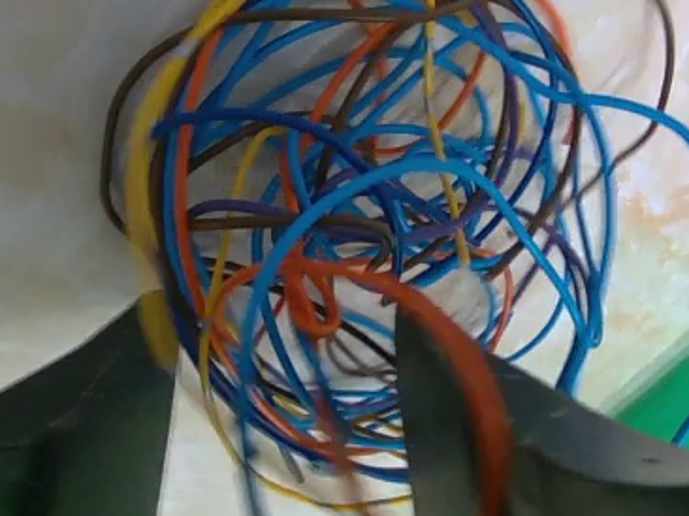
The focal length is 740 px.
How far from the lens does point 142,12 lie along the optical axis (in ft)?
0.37

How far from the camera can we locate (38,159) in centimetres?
11.9

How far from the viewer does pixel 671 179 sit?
0.783 feet

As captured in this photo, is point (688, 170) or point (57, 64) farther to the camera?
point (688, 170)

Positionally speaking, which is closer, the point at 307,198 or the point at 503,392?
the point at 503,392

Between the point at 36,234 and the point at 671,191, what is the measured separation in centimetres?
19.7

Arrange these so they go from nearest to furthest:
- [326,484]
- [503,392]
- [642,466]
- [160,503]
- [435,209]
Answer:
[642,466] → [503,392] → [435,209] → [160,503] → [326,484]

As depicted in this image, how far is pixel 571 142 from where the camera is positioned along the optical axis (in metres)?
0.19

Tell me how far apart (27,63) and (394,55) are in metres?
0.07

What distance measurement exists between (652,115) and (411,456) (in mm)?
127

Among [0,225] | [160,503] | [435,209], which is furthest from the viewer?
[160,503]

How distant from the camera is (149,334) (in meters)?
0.12

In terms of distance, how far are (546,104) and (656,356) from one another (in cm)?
18.7

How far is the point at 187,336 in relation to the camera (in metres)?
0.13

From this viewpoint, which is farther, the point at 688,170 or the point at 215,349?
the point at 688,170

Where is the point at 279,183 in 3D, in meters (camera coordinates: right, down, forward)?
(-0.013, -0.014, 0.142)

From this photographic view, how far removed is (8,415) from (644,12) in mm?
167

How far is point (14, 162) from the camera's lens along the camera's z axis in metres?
0.12

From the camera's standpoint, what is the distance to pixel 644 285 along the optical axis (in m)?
0.28

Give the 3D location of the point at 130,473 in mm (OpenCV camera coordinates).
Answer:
(-30, 30, 102)

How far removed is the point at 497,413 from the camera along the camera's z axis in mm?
87

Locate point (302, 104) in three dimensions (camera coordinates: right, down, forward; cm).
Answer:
(-0.8, -2.9, 13.9)

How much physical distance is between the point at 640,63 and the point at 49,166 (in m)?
0.15
